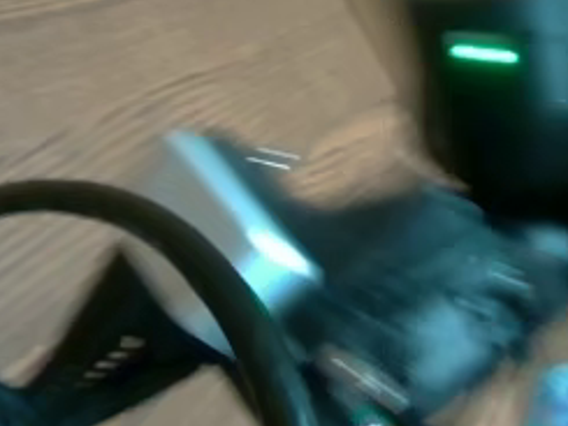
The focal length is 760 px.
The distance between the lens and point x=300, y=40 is 85 cm.
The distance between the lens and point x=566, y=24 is 17 cm.
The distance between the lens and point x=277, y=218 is 14 cm.
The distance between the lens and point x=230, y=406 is 59 cm.
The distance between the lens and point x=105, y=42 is 63 cm.
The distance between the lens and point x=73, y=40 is 61 cm.
